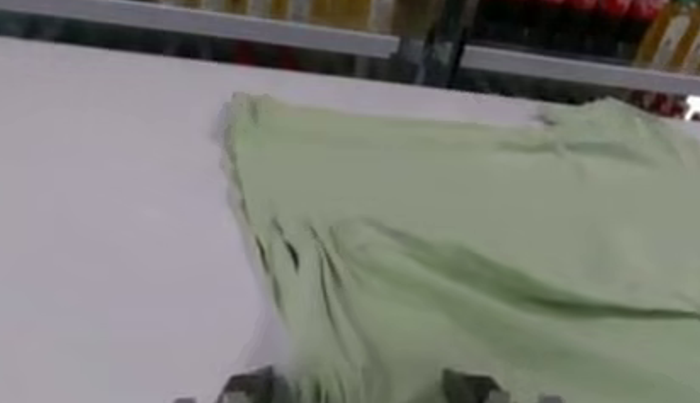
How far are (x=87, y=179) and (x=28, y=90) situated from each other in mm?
137

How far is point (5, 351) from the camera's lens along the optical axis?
21.5cm

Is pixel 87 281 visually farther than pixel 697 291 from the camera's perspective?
No

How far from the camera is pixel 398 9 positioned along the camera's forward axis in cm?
103.3

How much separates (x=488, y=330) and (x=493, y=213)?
128 millimetres

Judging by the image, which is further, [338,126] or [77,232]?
[338,126]

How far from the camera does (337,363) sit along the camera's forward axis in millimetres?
241

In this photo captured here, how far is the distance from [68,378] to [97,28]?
102.1cm

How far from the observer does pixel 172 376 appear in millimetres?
222

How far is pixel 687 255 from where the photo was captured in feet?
1.32

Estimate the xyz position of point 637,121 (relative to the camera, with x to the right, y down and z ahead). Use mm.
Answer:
(307, -84, 619)

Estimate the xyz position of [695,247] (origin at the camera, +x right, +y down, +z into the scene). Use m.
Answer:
(0.251, 0.034, 0.415)

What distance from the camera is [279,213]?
13.35 inches

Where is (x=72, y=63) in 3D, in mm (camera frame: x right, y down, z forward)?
(-236, -116, 474)

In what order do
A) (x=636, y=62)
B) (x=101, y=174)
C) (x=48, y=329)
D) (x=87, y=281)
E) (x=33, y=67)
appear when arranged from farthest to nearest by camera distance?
(x=636, y=62) > (x=33, y=67) > (x=101, y=174) > (x=87, y=281) > (x=48, y=329)

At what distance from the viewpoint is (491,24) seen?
110.3cm

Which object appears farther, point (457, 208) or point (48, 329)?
point (457, 208)

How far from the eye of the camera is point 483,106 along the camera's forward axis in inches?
23.16

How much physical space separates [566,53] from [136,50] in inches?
33.76

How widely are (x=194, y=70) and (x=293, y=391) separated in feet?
1.20

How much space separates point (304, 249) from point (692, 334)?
22.7 centimetres

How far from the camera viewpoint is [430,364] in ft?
0.87

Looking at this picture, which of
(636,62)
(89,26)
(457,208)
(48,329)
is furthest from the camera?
(636,62)
